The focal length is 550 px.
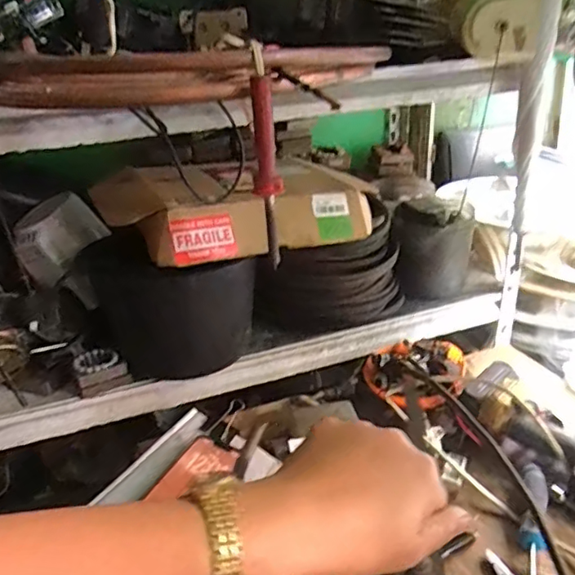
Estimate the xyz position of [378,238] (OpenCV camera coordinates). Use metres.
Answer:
(0.144, -0.077, 0.874)

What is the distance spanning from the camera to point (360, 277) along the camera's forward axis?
2.764ft

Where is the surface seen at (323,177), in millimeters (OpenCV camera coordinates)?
(51, -157, 788)

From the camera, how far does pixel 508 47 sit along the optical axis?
669 mm

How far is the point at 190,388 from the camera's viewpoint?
2.605ft

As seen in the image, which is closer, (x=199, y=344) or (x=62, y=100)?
(x=62, y=100)

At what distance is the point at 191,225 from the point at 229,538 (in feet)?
1.480

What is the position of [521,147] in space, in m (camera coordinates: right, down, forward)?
(0.339, -0.203, 0.797)

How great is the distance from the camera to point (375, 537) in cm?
26.9

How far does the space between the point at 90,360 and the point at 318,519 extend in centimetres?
59.1

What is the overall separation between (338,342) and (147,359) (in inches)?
11.56

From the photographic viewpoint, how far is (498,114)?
47.39 inches

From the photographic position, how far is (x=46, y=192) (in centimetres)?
89.5

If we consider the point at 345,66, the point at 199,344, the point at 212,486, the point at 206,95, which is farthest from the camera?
the point at 199,344

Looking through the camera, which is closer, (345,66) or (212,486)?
(212,486)

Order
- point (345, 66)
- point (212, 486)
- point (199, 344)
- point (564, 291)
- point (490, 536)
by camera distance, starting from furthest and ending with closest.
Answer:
1. point (564, 291)
2. point (199, 344)
3. point (490, 536)
4. point (345, 66)
5. point (212, 486)

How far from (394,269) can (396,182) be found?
0.290m

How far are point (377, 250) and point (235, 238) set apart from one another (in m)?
0.302

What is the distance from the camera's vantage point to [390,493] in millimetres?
278

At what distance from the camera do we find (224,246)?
66.0 cm

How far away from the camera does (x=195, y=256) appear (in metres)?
0.649

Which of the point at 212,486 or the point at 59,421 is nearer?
the point at 212,486

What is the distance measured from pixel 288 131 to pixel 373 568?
2.806 feet
